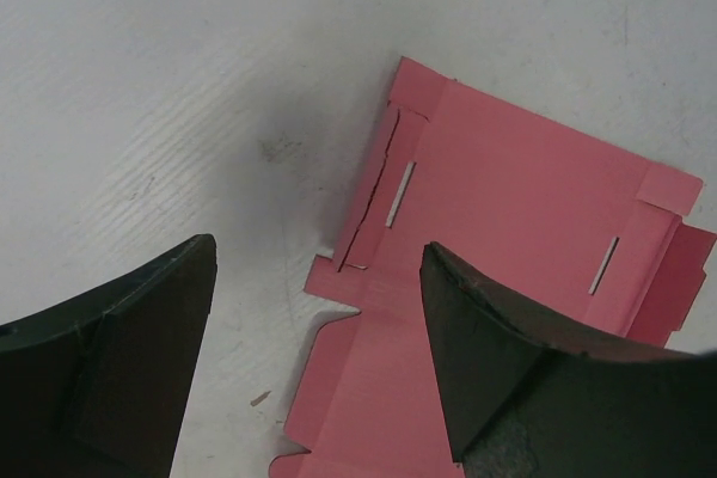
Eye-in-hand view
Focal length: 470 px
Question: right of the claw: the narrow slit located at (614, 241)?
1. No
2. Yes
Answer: 2. Yes

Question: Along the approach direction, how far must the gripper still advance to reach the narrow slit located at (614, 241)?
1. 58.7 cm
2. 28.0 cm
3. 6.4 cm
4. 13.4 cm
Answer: 3. 6.4 cm

